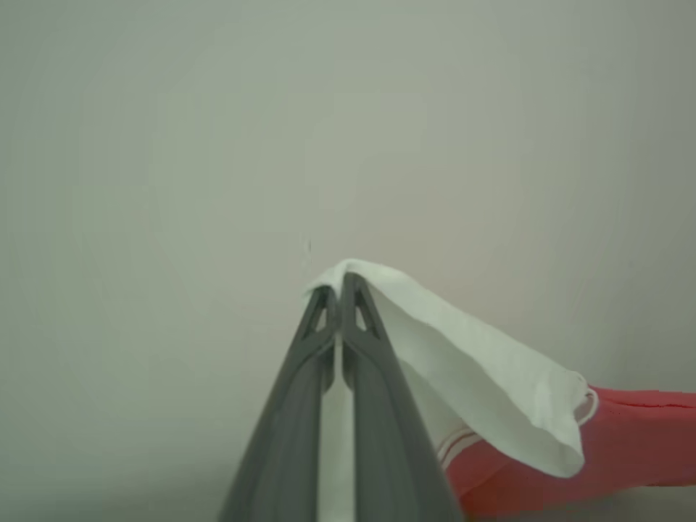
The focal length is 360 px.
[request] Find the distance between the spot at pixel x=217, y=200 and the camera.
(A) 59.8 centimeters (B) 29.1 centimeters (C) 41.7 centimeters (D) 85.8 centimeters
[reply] (C)
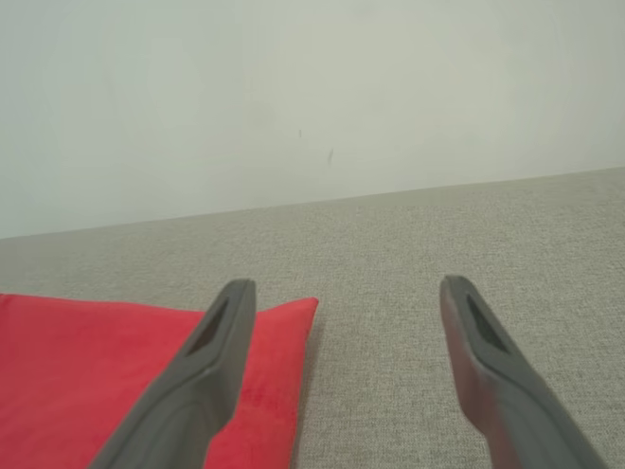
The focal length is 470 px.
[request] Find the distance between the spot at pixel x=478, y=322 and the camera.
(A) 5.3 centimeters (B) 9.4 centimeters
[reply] (B)
